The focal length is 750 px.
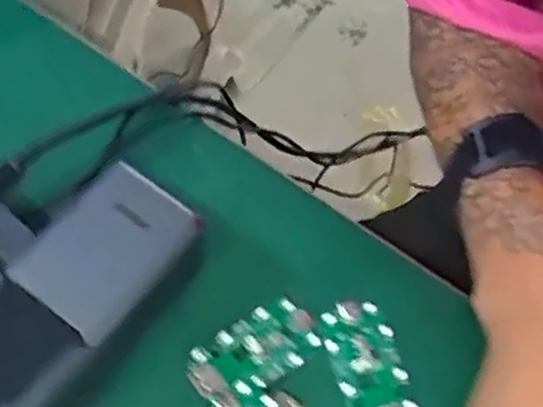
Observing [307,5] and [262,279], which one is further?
[307,5]

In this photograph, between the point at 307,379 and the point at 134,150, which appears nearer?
the point at 307,379

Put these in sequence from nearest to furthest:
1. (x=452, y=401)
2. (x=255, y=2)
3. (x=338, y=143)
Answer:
(x=452, y=401) < (x=338, y=143) < (x=255, y=2)

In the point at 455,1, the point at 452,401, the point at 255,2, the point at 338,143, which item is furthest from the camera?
the point at 255,2

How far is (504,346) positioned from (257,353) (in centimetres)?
11.3

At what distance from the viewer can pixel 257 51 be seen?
1.28m

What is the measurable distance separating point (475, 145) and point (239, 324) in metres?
0.14

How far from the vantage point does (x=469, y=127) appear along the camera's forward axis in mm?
380

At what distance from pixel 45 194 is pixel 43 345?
0.333ft

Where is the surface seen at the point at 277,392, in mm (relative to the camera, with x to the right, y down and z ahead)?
(3, 88, 350)

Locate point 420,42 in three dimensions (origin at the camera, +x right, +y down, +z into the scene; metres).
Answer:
(0.083, -0.090, 0.422)

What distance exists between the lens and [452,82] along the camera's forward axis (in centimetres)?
39.5

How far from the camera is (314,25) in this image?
4.279 feet

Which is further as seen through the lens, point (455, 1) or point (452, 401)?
point (455, 1)

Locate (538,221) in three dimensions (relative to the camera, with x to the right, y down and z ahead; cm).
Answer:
(11.5, 0.8, 32.3)

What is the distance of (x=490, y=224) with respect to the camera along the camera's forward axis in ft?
1.13

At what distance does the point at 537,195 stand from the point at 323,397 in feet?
0.44

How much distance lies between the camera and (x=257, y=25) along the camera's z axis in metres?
1.28

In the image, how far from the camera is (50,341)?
0.30 m

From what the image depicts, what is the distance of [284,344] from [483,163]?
0.13 metres

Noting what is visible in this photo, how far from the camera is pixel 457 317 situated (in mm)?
373

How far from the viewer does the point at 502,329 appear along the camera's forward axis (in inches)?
12.64

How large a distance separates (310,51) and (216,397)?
103.2 centimetres
